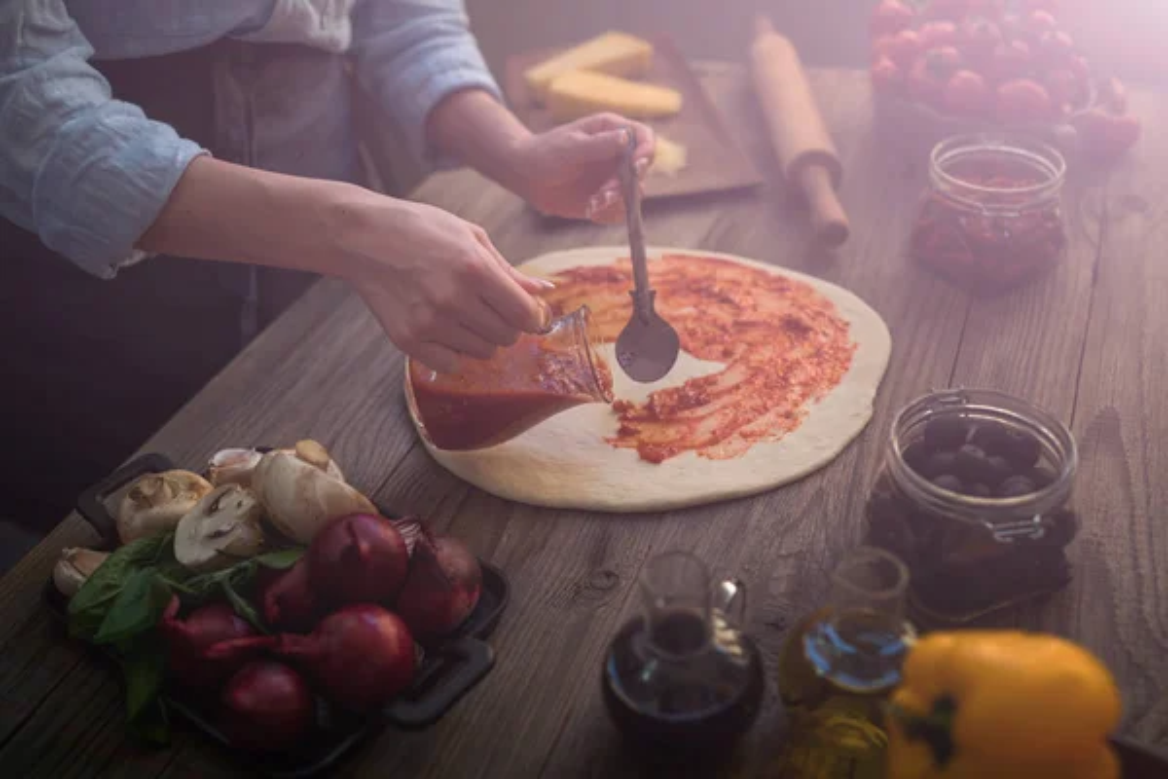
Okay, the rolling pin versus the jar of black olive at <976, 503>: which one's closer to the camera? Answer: jar of black olive
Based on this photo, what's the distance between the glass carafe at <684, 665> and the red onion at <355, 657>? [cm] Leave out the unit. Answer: 17.9
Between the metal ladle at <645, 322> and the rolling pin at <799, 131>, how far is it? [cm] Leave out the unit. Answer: 33.3
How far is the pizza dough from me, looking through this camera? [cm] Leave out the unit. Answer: 104.2
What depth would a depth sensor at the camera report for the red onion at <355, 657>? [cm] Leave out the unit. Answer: 85.1
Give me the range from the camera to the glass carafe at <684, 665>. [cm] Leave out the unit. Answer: 81.5
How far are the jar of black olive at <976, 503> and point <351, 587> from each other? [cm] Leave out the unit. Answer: 35.2
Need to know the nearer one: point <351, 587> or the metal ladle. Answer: point <351, 587>
